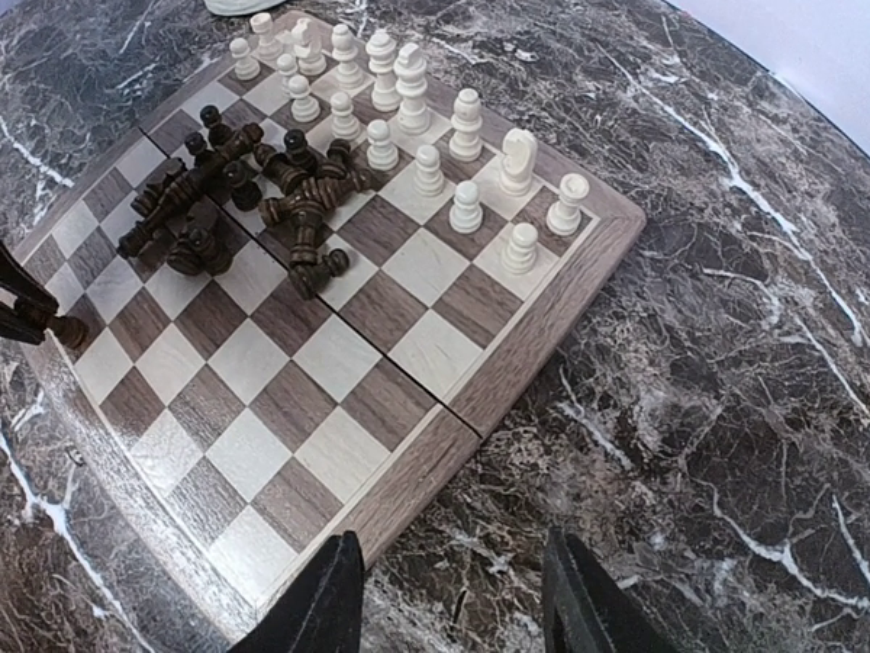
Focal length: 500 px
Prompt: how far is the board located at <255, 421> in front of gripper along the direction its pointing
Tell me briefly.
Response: 98 mm from the fingertips.

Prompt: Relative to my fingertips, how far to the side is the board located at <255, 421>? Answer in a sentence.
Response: It's 85 mm left.

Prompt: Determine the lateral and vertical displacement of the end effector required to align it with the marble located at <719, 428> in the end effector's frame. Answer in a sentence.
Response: It's 138 mm right and 67 mm down.

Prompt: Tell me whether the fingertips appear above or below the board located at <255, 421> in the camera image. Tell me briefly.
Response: In the camera image, the fingertips are below the board located at <255, 421>.

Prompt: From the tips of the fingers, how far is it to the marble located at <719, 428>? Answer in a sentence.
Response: Distance is 192 mm.

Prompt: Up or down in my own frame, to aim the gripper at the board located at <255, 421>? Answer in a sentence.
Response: The gripper should go down.

